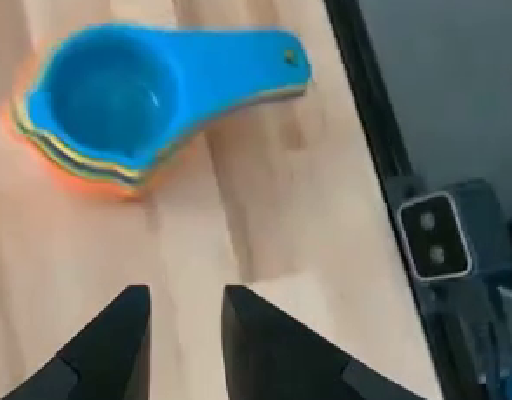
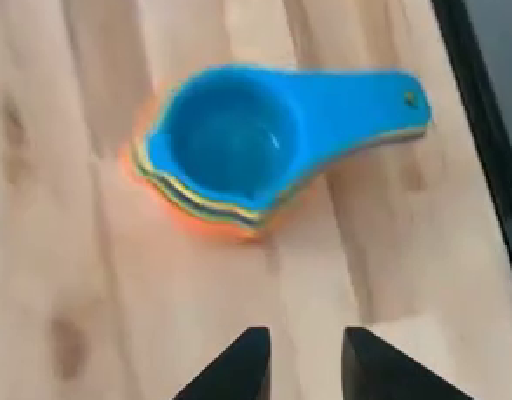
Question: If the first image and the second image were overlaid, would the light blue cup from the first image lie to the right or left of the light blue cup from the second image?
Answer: left

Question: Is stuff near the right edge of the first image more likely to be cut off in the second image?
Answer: yes

